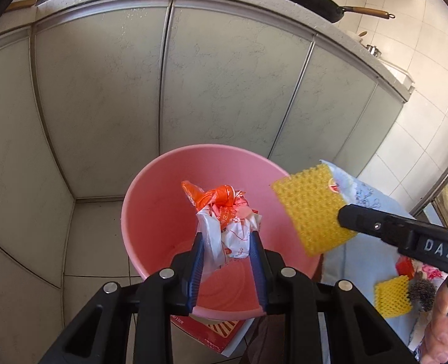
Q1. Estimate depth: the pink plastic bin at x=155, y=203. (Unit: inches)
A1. 9.3in

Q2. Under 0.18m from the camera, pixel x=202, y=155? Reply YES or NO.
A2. NO

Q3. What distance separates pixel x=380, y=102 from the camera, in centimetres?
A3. 58.7cm

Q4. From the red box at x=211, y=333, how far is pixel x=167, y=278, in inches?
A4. 12.2in

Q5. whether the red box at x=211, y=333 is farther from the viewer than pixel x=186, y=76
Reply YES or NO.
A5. NO

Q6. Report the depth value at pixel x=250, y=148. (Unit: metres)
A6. 0.650m

